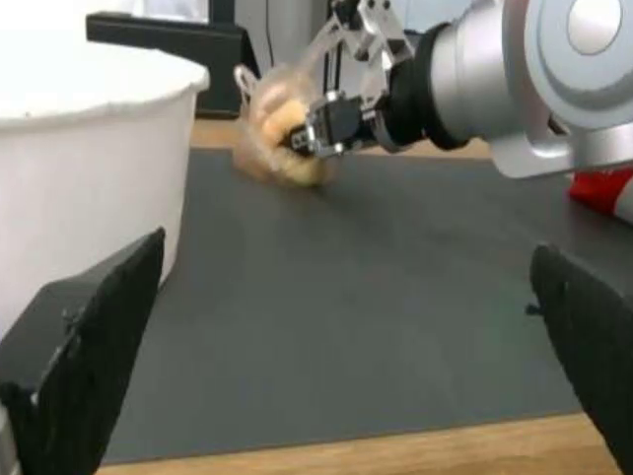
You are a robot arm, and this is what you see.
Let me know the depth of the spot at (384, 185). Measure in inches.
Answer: Roughly 19.8 in.
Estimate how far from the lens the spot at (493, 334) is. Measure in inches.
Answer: Roughly 11.3 in.
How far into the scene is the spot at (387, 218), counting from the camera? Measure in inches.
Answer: Roughly 16.8 in.
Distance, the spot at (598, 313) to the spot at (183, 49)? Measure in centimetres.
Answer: Roughly 62.6 cm.
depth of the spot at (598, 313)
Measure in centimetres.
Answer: Roughly 10.1 cm.
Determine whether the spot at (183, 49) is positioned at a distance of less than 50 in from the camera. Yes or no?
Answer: Yes.
